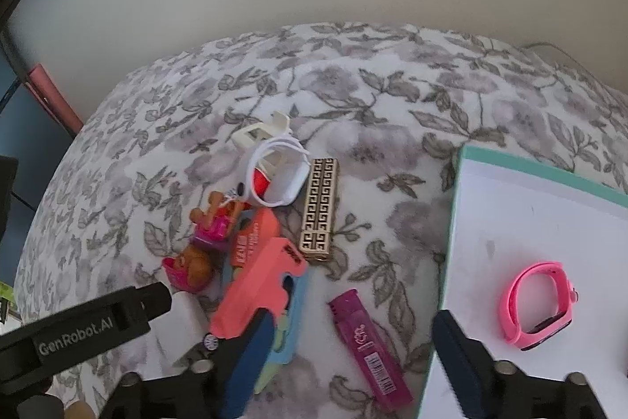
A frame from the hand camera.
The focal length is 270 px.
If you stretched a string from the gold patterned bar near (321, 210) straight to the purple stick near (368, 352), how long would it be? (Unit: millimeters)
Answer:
101 mm
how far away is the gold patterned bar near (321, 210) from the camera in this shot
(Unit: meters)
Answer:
0.192 m
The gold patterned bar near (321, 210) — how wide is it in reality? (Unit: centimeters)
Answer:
2.3 cm
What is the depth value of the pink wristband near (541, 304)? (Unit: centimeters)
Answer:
15.6 cm
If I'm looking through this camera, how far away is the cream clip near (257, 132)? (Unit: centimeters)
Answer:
22.5 cm
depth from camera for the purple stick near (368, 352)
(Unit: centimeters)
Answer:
15.5 cm
